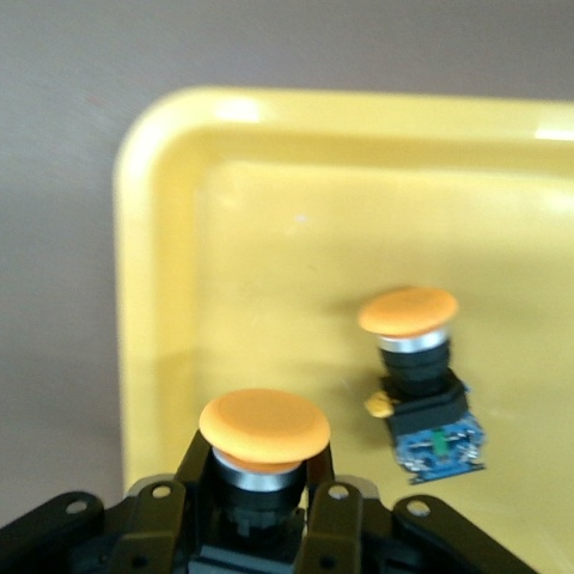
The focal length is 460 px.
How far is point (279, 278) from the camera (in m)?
0.207
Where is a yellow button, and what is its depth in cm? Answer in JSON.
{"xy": [263, 429], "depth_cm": 12.7}
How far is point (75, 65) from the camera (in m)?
0.194
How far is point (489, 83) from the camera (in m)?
0.189
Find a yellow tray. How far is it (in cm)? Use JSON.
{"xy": [274, 208], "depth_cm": 20.1}
